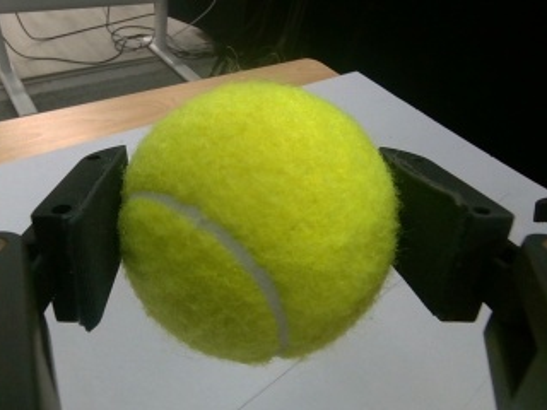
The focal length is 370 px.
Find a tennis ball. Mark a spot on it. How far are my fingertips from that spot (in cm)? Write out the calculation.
Where the fingertips would meet: at (243, 188), depth ≈ 10.8 cm
Tennis ball: at (258, 217), depth ≈ 7.5 cm
Ahead = object depth - fingertip depth = 7.5 - 10.8 = -3.3 cm
Right of the fingertips ≈ 0.2 cm
Down from the fingertips ≈ 0.7 cm
Straight-line distance = sqrt(ahead^2 + right^2 + down^2) = sqrt((-3.3)^2 + 0.2^2 + 0.7^2) = 3.4 cm
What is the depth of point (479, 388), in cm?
27.8
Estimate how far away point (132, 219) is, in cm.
8.9
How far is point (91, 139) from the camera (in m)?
0.43
